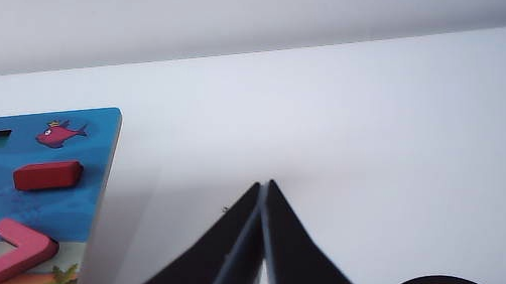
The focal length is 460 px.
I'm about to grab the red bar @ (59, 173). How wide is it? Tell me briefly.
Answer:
roughly 1.4 centimeters
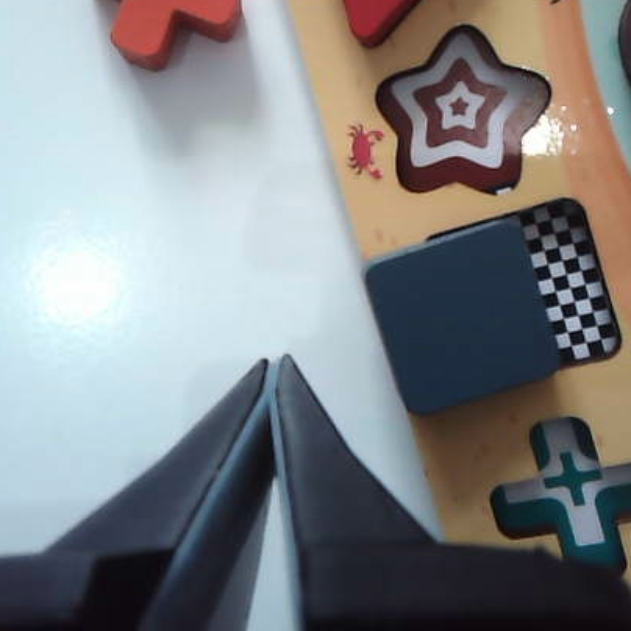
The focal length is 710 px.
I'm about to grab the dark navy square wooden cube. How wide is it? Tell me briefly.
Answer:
roughly 3.2 centimeters
